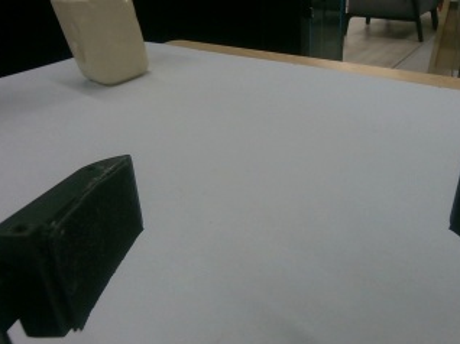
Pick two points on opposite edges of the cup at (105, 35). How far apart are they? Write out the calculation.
Actual span ~ 9.6 cm
Opposite edges: (69, 46), (139, 26)
Apparent span = sqrt((139 - 69)**2 + (46 - 26)**2) = 73 px
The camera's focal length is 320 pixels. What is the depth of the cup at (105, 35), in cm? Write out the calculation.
Depth = focal length * actual span / apparent span = 320 * 9.6 / 73 = 42.1 cm
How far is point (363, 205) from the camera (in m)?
0.215
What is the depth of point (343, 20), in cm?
205.8
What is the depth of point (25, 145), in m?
0.317
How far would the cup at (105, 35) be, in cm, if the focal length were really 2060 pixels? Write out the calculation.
Depth = focal length * actual span / apparent span = 2060 * 9.6 / 73 = 270.9 cm
